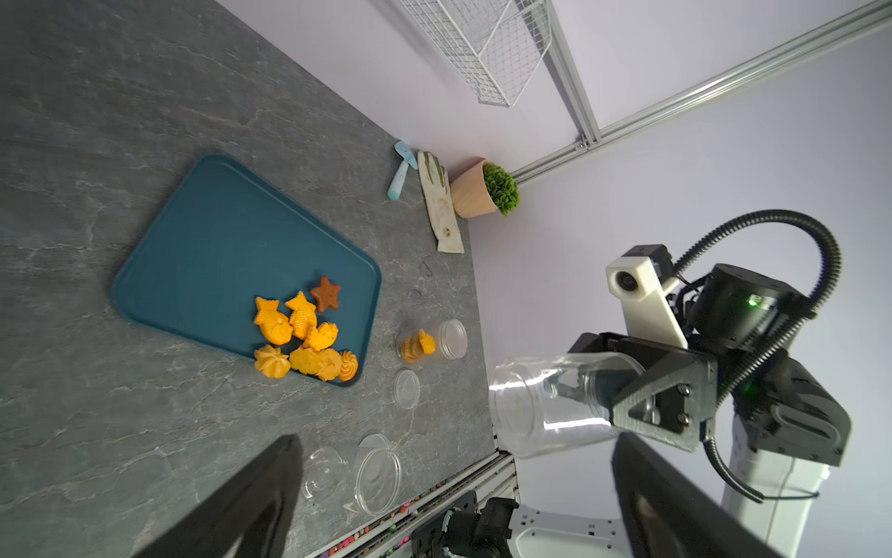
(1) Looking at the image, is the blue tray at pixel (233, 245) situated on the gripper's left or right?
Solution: Left.
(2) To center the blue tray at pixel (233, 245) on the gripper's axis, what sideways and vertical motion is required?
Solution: 0.268 meters to the left / 0.057 meters down.
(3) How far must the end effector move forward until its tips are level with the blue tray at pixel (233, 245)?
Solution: Roughly 0.301 meters.
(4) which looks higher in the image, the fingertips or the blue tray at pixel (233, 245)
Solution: The blue tray at pixel (233, 245).
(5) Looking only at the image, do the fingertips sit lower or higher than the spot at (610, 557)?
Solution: Higher.
